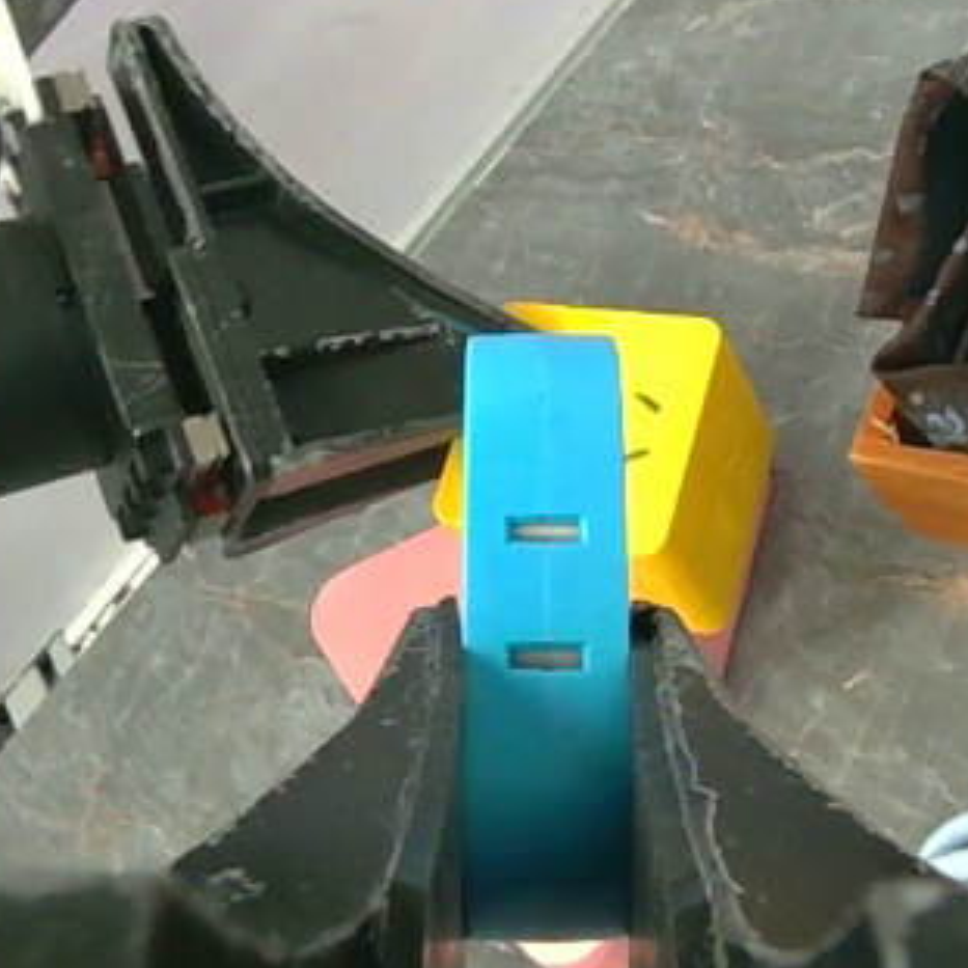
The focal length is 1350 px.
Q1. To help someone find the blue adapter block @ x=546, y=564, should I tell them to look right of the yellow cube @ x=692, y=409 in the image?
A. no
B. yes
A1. A

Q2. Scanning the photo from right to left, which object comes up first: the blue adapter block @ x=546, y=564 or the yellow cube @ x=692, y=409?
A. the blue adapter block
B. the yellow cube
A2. B

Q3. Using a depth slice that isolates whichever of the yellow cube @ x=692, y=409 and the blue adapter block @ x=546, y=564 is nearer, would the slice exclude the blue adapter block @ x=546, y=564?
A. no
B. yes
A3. A

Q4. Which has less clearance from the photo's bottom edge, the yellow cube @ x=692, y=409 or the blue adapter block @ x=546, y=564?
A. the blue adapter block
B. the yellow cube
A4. A

